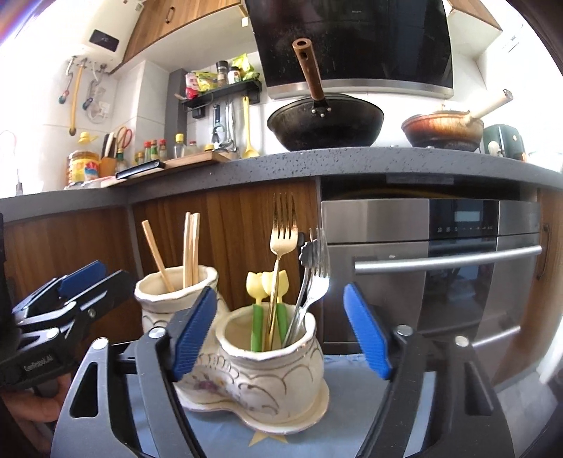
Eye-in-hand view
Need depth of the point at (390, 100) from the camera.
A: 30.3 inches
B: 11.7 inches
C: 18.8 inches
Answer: A
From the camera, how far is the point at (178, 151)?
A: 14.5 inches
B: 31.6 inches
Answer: B
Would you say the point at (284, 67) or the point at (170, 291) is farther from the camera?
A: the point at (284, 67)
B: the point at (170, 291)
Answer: A
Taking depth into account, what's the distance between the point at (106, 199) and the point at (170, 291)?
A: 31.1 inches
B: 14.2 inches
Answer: B
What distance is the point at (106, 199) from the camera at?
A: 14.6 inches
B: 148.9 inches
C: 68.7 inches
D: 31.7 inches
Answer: A
